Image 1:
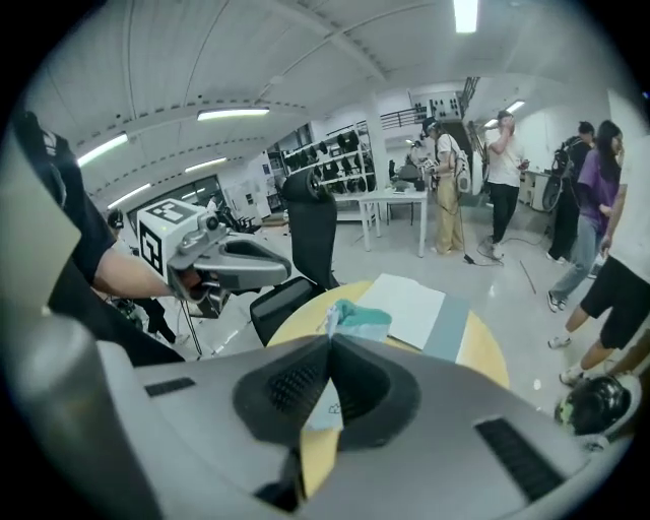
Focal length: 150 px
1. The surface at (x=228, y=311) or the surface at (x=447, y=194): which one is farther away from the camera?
The surface at (x=228, y=311)
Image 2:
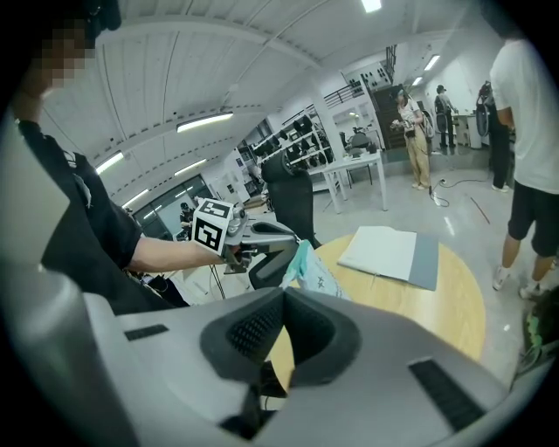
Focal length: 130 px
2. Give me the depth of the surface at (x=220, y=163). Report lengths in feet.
About 17.8 ft
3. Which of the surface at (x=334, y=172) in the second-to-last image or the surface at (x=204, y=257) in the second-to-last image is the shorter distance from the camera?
The surface at (x=204, y=257) in the second-to-last image
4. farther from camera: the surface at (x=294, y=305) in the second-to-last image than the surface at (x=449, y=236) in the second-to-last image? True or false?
False
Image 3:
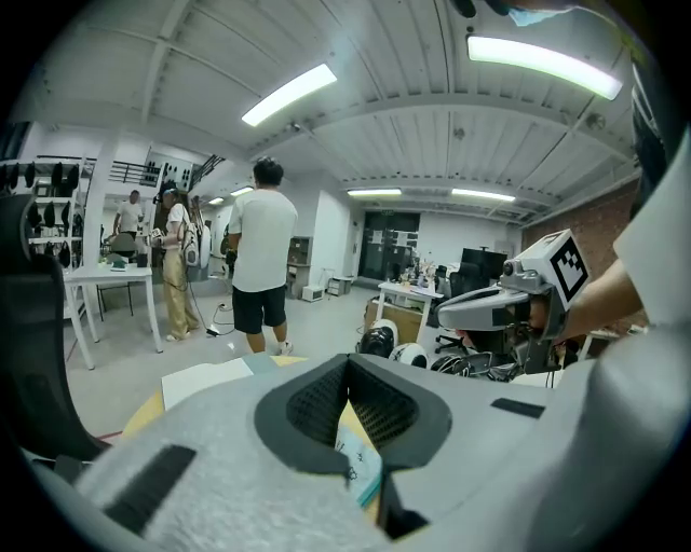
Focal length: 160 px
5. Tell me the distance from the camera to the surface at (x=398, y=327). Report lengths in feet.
About 6.2 ft
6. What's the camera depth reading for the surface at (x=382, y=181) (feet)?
About 11.4 ft
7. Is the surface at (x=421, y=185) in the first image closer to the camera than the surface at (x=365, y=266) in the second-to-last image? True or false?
False
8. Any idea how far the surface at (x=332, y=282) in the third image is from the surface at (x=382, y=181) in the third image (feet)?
About 9.1 ft
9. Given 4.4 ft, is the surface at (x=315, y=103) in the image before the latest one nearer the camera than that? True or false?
False
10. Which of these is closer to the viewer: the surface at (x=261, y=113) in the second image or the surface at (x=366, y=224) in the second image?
The surface at (x=366, y=224) in the second image
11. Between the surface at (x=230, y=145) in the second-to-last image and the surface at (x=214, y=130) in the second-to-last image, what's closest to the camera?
The surface at (x=214, y=130) in the second-to-last image
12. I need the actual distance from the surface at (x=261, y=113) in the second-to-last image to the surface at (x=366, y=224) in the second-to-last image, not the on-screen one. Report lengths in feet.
About 13.9 ft
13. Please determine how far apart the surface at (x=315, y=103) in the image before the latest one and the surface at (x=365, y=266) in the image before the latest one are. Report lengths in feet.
About 11.9 ft
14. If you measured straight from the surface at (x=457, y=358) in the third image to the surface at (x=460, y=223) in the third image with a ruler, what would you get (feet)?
About 14.7 ft
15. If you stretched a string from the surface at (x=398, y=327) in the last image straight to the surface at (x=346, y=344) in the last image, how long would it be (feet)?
About 2.3 ft
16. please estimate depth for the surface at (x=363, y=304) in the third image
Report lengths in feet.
About 12.2 ft
